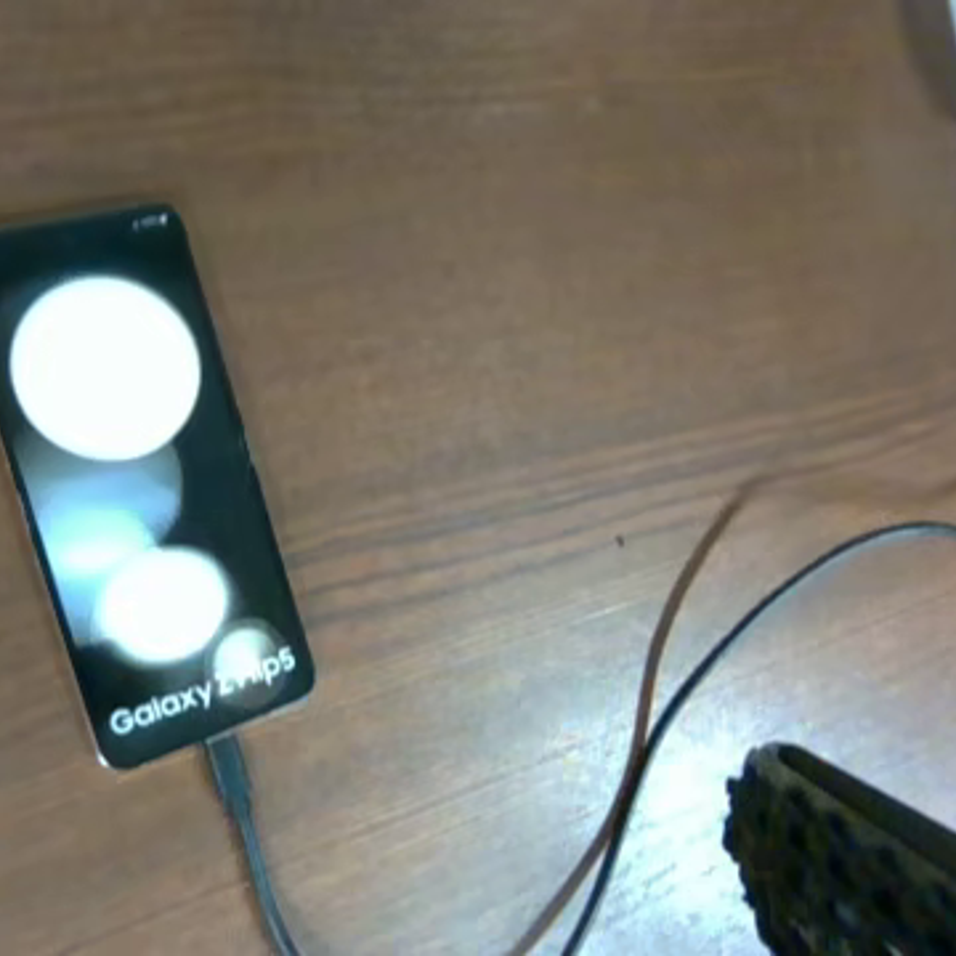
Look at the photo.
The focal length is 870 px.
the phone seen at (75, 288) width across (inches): 2.8
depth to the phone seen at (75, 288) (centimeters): 26.3
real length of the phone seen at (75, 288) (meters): 0.164
